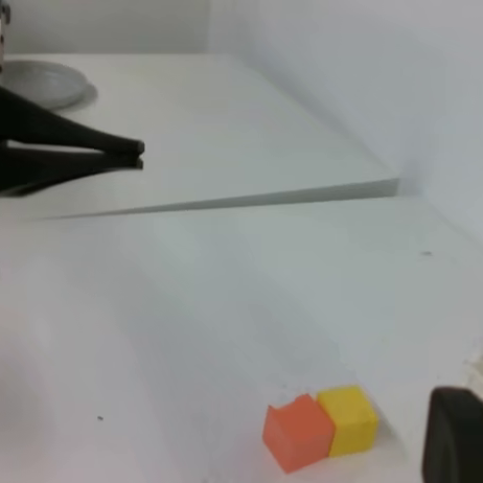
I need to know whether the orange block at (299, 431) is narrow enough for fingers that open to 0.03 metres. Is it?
no

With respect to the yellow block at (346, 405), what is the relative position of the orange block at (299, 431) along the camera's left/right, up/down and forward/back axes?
left 0.038 metres, down 0.013 metres, back 0.027 metres

